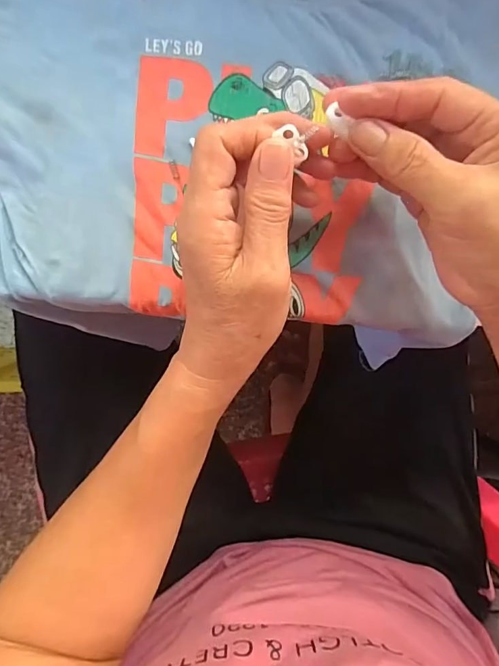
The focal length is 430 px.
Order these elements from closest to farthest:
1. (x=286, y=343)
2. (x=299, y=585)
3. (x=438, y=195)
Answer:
(x=438, y=195) < (x=299, y=585) < (x=286, y=343)

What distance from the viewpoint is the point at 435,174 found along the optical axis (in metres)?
0.191

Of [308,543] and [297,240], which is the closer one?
[297,240]

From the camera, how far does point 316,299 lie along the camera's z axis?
0.274m

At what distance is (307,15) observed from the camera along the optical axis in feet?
0.844

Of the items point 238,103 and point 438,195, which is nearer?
point 438,195

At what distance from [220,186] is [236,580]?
302 mm

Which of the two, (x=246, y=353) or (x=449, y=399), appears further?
(x=449, y=399)

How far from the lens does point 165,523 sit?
0.287 m

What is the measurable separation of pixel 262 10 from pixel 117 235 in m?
0.168

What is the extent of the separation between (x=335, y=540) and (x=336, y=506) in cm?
2.9

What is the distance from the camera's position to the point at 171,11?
25.6cm

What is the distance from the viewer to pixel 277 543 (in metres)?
0.387

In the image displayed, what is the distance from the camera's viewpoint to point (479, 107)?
0.617 feet

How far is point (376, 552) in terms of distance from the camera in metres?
0.404

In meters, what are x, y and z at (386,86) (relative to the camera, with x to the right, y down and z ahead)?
(0.065, -0.117, 0.194)

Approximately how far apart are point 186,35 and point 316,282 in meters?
0.176

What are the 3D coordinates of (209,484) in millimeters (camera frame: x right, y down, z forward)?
(-41, 157, 469)

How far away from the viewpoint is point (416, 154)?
195 millimetres

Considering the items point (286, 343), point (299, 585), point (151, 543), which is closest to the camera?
point (151, 543)

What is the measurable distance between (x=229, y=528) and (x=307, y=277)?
29.9cm

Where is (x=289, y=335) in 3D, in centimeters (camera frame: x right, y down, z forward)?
(7.4, 0.3, 79.0)

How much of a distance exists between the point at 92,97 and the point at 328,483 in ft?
1.283
